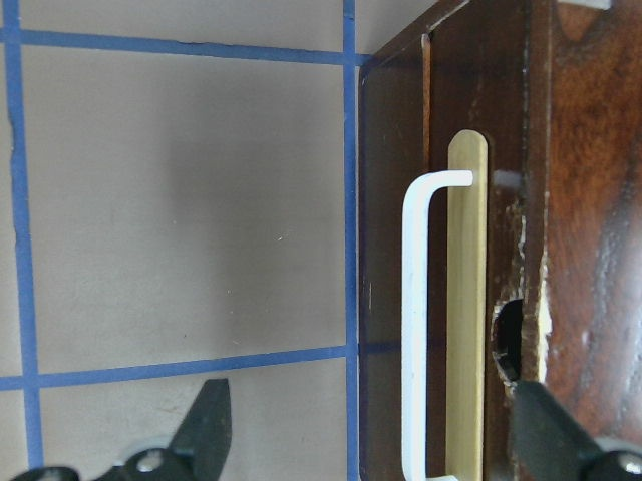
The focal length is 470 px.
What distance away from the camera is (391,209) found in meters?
0.327

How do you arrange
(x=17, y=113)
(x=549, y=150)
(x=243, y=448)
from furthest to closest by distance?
(x=243, y=448) → (x=17, y=113) → (x=549, y=150)

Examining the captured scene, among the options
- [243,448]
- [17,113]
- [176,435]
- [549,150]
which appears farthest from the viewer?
[243,448]

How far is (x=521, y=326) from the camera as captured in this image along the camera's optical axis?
8.00 inches

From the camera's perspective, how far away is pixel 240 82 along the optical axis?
35.8 cm

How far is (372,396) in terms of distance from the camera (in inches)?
14.78

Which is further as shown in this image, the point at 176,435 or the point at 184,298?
the point at 184,298

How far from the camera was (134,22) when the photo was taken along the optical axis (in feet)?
1.098

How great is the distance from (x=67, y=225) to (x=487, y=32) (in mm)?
299

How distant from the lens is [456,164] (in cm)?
23.8

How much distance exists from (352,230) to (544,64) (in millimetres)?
225

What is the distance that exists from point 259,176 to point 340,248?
0.290ft

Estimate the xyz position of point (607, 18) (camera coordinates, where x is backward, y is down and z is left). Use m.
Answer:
(-0.187, -0.089, -0.112)

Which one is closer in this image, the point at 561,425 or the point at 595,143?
the point at 561,425

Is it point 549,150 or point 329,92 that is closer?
point 549,150

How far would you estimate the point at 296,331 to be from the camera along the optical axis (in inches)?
15.27

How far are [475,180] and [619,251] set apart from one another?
0.068 meters

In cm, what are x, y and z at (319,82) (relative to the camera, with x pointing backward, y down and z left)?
(-37.3, -12.5, 0.8)

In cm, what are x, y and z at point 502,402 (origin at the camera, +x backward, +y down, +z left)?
(-21.5, 7.5, -7.9)

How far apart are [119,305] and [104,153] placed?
0.367 feet

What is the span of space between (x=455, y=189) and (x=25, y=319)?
309mm

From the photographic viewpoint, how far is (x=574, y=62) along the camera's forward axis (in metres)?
0.185

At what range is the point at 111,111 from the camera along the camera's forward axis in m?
0.336
